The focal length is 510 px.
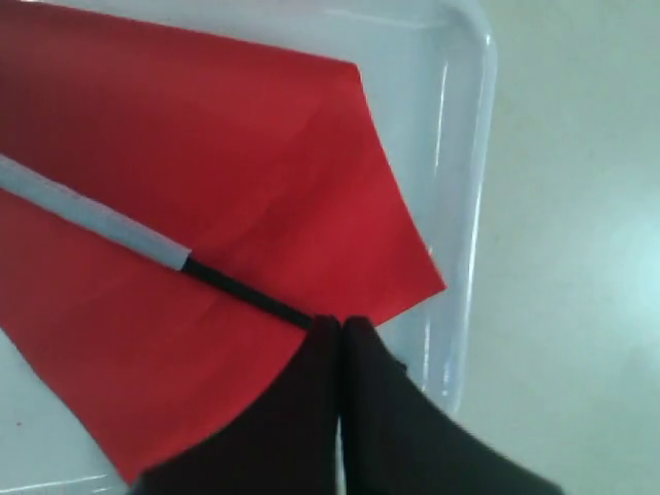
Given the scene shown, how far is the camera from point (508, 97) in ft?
0.741

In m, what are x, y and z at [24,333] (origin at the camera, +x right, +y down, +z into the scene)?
(-0.101, 0.036, 0.171)

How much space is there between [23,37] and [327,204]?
0.368 feet

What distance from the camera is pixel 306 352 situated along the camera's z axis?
0.097m

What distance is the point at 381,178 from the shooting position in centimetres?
20.7

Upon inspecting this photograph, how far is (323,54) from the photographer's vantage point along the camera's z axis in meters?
0.187

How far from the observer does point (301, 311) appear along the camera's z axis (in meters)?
0.205

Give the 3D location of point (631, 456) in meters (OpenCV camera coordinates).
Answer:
(0.185, 0.140, 0.313)

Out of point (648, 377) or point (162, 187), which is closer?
point (162, 187)

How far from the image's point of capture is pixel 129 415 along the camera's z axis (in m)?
0.190

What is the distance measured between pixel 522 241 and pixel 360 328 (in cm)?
16.1

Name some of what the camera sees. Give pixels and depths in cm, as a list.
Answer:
- tray (465, 206): 22.8 cm
- red flag (206, 185): 18.1 cm

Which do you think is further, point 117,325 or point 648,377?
point 648,377

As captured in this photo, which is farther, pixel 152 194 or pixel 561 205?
pixel 561 205

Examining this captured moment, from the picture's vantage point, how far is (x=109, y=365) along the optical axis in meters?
0.183

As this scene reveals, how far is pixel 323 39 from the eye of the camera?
0.608ft

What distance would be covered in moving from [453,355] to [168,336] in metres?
0.132

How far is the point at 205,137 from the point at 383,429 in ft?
0.432
